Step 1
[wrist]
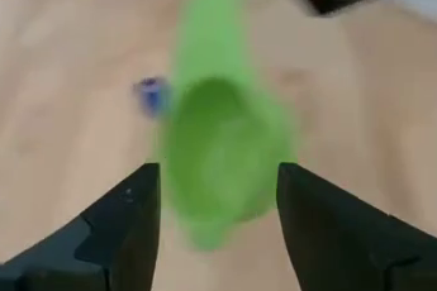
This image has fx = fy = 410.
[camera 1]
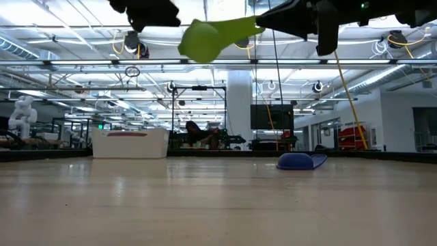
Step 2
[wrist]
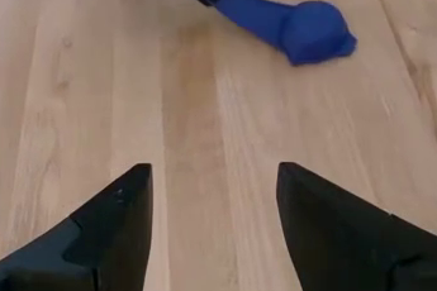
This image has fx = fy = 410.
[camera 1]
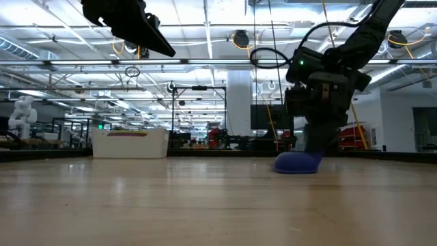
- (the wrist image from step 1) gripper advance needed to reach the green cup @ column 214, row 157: 4 cm
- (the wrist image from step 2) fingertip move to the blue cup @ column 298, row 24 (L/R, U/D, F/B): 8 cm to the right, 2 cm up, 22 cm forward
